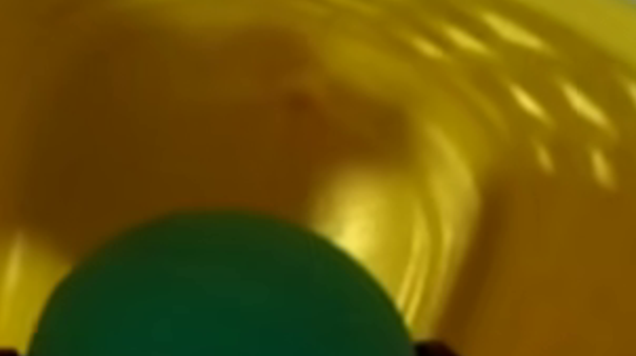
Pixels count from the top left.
### How far from the camera would you say the point at (506,266) is? Round it.
Roughly 9 inches.

### How much distance separates the camera from the point at (184,131)? Round it.
Roughly 8 inches.

### Measure the point at (523,218) to the point at (184,131), straight line. Round it.
Roughly 4 inches.

### Estimate the distance that separates the point at (152,87) and the point at (506,266). Round it.
Roughly 4 inches.

### How far does the point at (523,218) lie from the point of view of this shot? Round it.
Roughly 9 inches.

